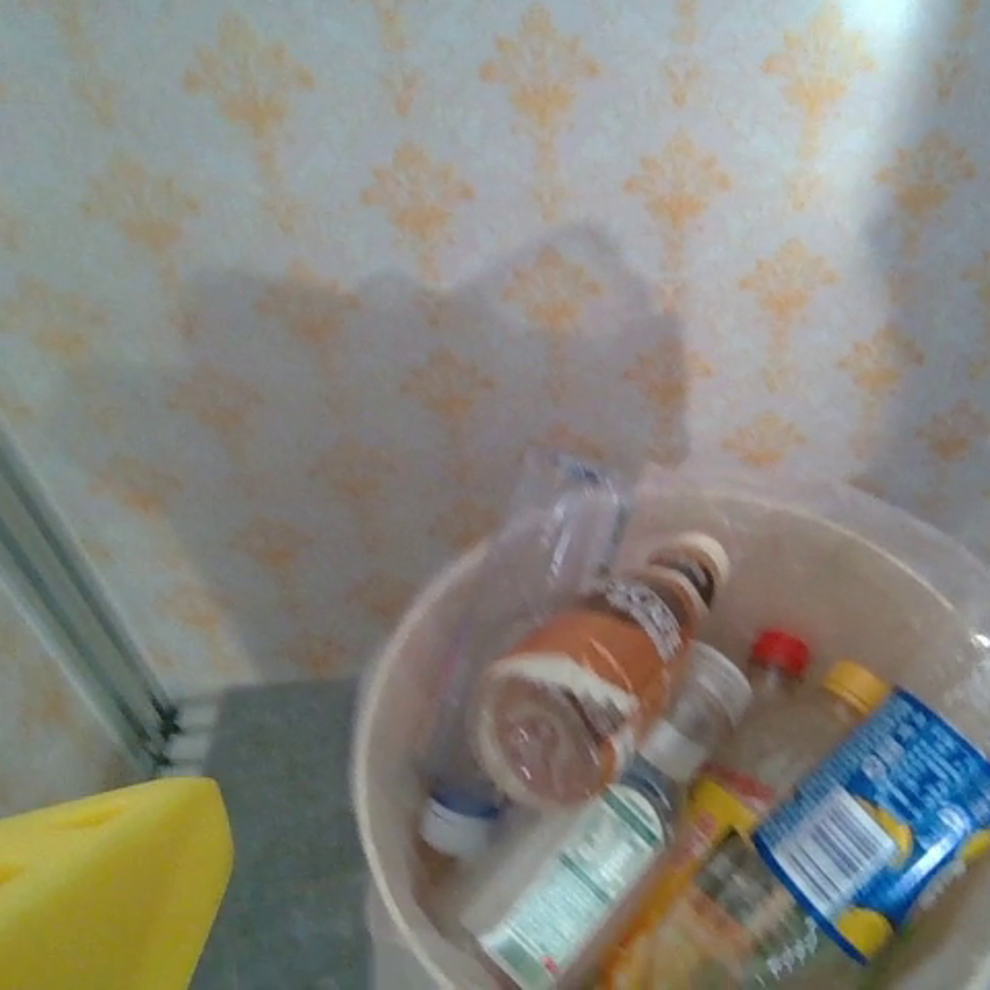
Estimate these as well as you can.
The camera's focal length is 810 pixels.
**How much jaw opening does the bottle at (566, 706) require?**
2 inches

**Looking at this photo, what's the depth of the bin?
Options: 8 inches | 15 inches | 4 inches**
15 inches

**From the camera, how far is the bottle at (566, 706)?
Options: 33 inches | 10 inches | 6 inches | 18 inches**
10 inches

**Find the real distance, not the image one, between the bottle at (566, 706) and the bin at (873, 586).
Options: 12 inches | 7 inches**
7 inches

